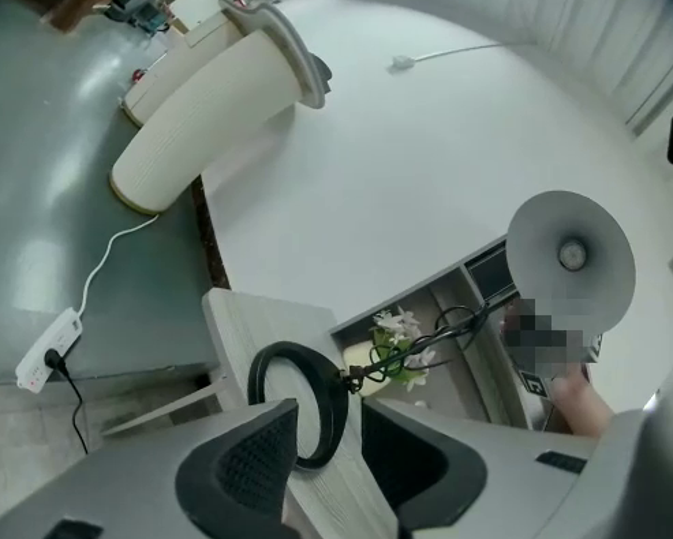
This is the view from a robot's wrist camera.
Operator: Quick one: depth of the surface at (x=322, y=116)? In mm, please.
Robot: Roughly 861 millimeters
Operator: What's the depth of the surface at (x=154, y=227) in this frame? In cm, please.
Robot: Roughly 63.2 centimeters
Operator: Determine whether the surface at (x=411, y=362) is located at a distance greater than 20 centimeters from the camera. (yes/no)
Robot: Yes
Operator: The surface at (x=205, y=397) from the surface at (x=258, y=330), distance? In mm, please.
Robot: Roughly 119 millimeters
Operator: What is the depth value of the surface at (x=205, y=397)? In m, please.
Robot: Roughly 0.202 meters
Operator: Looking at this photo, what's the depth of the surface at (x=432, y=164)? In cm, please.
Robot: Roughly 67.8 centimeters
